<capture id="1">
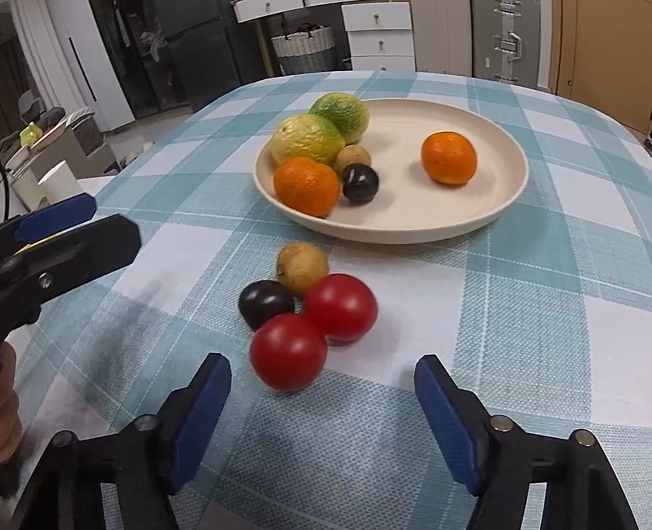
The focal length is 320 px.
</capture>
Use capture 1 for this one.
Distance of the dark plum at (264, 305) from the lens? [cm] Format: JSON {"value_cm": 13.4}
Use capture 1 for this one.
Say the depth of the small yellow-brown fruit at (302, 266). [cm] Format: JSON {"value_cm": 14.8}
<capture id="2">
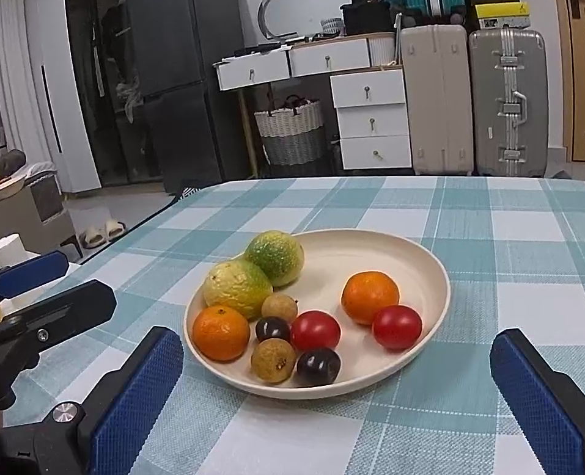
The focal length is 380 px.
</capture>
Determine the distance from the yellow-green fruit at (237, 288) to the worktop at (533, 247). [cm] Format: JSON {"value_cm": 28.1}
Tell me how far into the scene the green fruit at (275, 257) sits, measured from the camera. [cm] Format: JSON {"value_cm": 31.8}
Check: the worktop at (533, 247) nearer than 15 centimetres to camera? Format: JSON {"value": false}
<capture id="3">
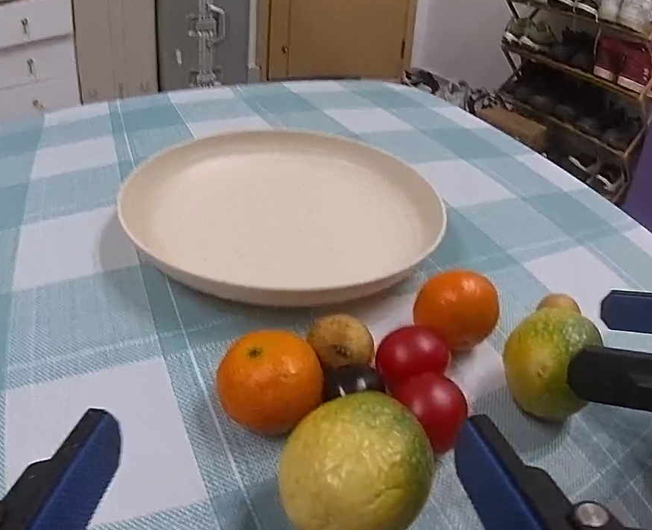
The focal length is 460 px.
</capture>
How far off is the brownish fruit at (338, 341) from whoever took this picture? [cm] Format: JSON {"value_cm": 20.8}
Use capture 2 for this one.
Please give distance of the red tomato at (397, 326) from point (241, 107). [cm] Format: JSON {"value_cm": 214.6}
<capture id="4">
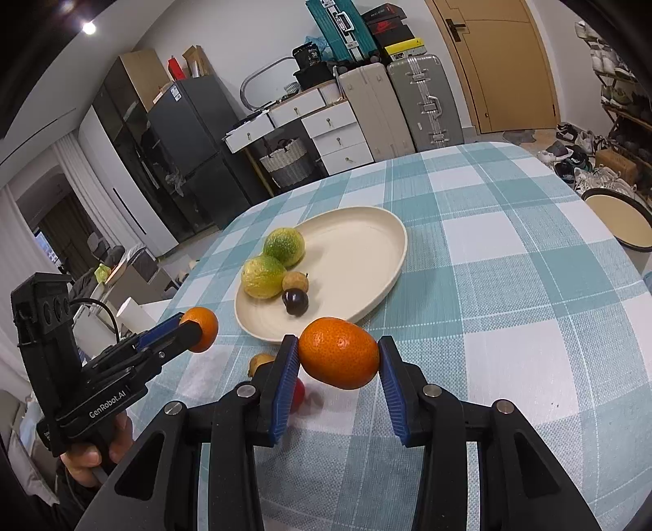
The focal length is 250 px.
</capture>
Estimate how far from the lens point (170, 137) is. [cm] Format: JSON {"value_cm": 158.7}
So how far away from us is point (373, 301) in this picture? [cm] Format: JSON {"value_cm": 19.4}
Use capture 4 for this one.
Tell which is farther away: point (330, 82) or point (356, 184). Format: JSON {"value": "point (330, 82)"}
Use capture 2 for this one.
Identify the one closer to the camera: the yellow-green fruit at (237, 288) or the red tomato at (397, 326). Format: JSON {"value": "red tomato"}
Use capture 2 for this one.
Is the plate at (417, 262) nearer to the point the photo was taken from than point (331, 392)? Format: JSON {"value": false}
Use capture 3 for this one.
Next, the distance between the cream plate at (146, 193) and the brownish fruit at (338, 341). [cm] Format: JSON {"value_cm": 19.6}
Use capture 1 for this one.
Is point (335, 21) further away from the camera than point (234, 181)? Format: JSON {"value": true}
